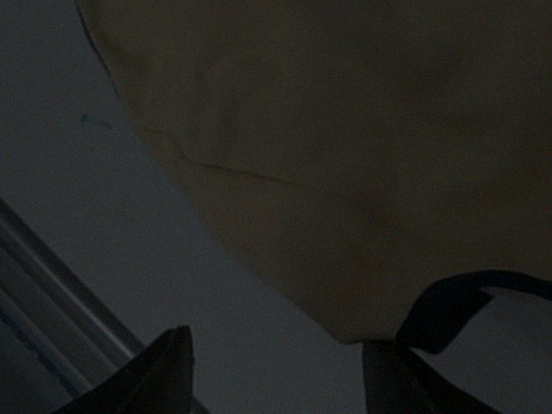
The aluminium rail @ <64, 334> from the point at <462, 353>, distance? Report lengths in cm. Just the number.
19.4
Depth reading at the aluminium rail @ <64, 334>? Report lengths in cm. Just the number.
30.9
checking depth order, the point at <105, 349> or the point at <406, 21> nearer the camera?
point at <406, 21>
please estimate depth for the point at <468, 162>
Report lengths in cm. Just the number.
15.3
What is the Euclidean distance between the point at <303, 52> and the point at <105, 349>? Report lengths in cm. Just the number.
17.9
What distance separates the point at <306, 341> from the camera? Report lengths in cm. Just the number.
22.0
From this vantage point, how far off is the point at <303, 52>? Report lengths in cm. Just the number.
16.8
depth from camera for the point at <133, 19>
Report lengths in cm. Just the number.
19.5
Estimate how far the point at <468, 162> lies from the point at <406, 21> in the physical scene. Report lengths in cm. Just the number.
3.5
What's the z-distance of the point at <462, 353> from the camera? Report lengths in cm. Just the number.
18.3
